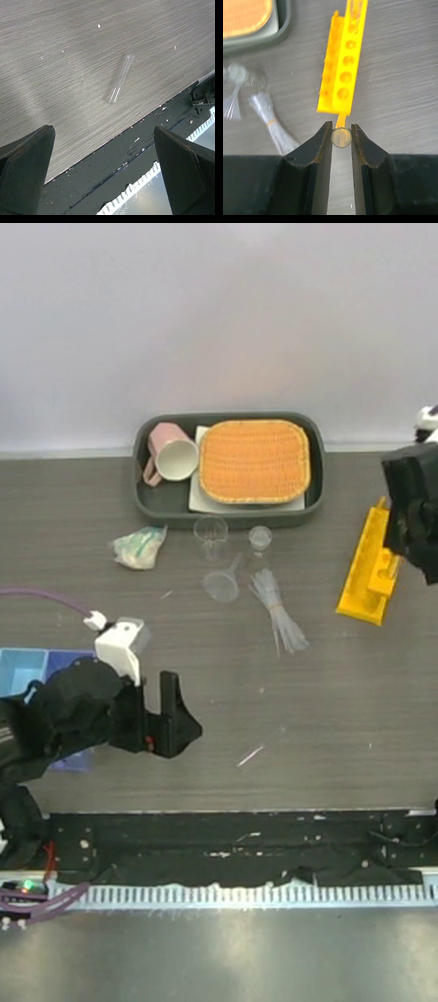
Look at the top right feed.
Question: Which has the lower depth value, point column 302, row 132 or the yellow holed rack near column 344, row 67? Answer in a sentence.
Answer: Checking point column 302, row 132 against the yellow holed rack near column 344, row 67, the one with less depth is the yellow holed rack near column 344, row 67.

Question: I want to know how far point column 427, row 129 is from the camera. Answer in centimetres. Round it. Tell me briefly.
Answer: Point column 427, row 129 is at a depth of 40 cm.

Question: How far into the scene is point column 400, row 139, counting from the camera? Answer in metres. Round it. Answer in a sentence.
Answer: The camera sees point column 400, row 139 at a depth of 0.41 m.

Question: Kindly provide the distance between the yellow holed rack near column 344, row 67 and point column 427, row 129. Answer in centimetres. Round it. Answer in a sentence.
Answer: The straight-line distance between the yellow holed rack near column 344, row 67 and point column 427, row 129 is 25 cm.

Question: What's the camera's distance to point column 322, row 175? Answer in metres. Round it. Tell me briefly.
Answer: Point column 322, row 175 is at a depth of 0.07 m.

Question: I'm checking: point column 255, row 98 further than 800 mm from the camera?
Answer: Nope

